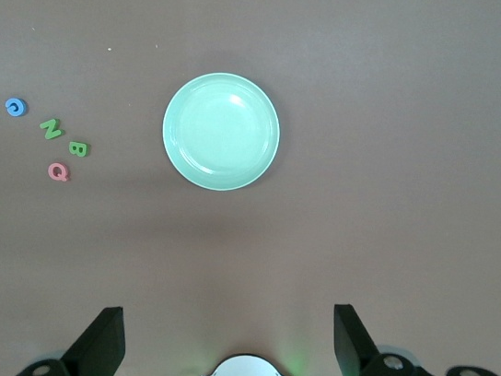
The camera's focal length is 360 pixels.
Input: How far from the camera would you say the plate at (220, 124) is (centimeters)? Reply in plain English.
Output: 62.2 centimetres, roughly.
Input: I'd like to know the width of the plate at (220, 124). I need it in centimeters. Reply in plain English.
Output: Just about 19.7 centimetres.
